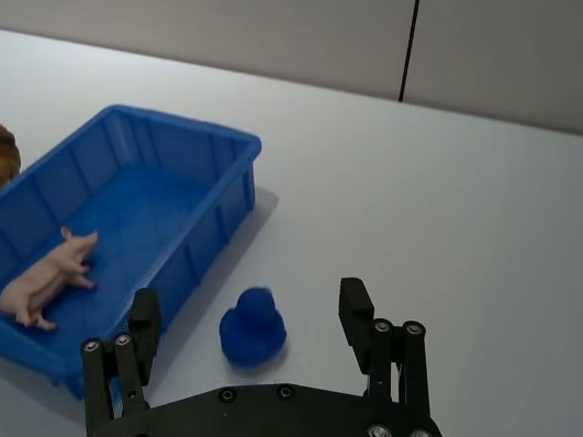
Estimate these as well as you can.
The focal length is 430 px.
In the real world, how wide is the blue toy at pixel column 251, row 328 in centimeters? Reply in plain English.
It measures about 4.5 centimetres.
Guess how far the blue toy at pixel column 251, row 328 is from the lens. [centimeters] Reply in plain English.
That's 29.3 centimetres.
